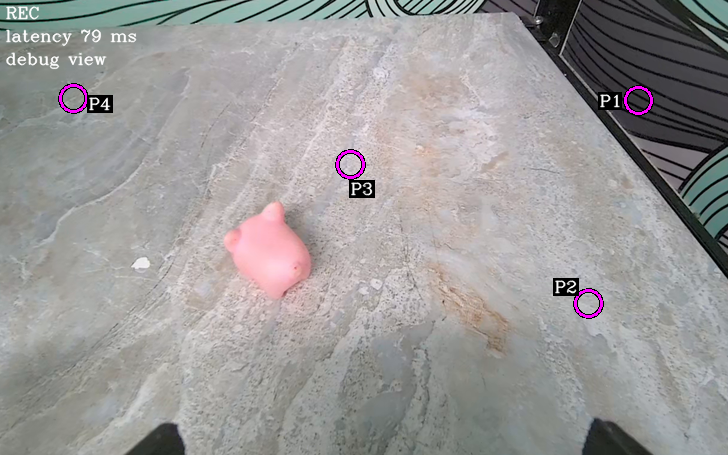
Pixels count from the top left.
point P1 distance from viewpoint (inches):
13.8
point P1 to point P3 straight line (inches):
10.9
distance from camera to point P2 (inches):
8.1
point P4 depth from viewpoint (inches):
11.9
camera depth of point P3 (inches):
10.5
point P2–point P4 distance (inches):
14.3
